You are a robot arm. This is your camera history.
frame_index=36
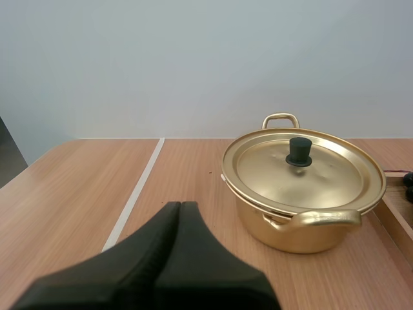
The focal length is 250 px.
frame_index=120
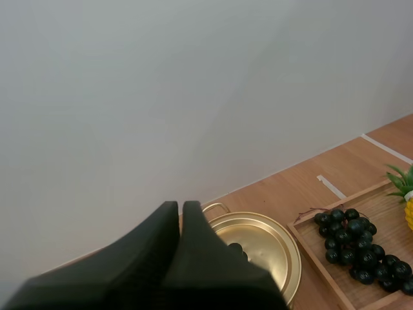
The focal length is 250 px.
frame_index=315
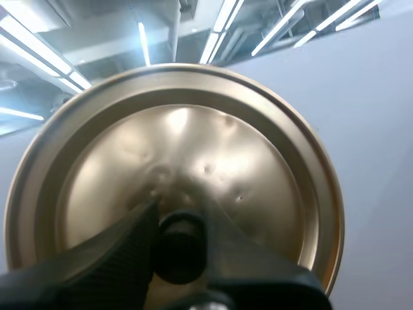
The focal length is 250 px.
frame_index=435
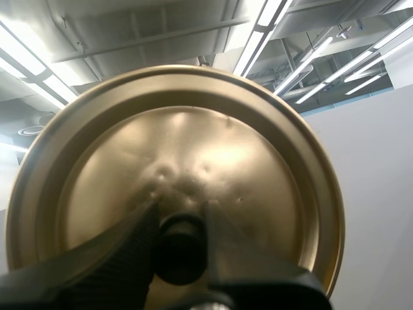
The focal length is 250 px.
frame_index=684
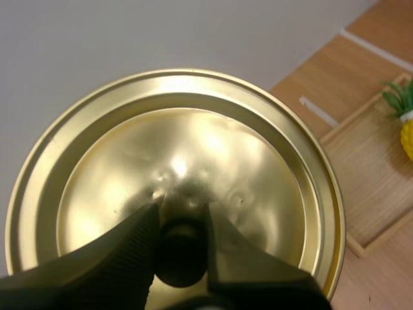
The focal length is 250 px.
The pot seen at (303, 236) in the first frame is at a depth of 23cm.
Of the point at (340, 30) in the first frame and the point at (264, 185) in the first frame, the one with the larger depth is the point at (340, 30) in the first frame.
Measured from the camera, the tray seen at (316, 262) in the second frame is 37cm away.
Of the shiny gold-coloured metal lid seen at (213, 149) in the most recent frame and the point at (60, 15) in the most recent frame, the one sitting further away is the point at (60, 15) in the most recent frame.
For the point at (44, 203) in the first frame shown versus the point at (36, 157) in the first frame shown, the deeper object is the point at (36, 157) in the first frame shown.
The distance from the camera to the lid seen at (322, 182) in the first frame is 25cm.
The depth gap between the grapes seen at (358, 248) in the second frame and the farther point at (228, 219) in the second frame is 7cm.
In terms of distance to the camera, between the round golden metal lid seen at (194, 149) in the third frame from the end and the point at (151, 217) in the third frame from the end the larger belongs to the round golden metal lid seen at (194, 149) in the third frame from the end.
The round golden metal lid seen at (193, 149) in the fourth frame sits 15cm from the camera.
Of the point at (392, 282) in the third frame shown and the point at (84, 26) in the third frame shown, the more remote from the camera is the point at (84, 26) in the third frame shown.
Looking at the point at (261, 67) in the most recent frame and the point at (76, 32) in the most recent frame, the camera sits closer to the point at (76, 32) in the most recent frame.
